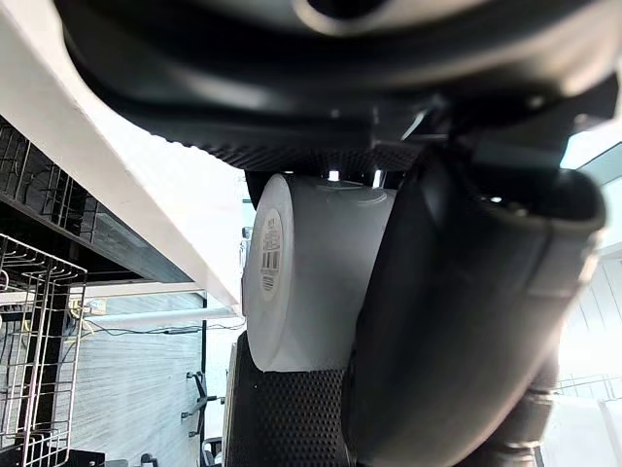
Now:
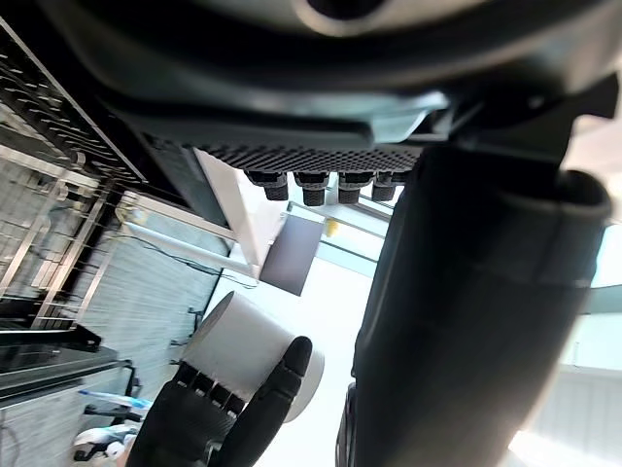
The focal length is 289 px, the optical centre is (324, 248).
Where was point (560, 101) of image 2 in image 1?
on the gripper
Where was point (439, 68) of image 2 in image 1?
on the gripper
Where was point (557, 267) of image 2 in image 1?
on the gripper
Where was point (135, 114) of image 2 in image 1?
on the gripper
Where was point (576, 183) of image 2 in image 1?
on the gripper
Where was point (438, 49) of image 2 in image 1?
on the gripper
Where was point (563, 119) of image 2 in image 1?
on the gripper
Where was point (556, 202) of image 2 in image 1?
on the gripper
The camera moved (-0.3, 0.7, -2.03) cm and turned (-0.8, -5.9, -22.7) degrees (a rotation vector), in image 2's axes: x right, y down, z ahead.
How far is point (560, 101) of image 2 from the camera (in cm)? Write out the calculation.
In image 1: it moves with the camera, so can't triangulate
Depth ≈ 4.7 cm
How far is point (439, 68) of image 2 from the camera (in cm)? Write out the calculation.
In image 1: it moves with the camera, so can't triangulate
Depth ≈ 4.6 cm
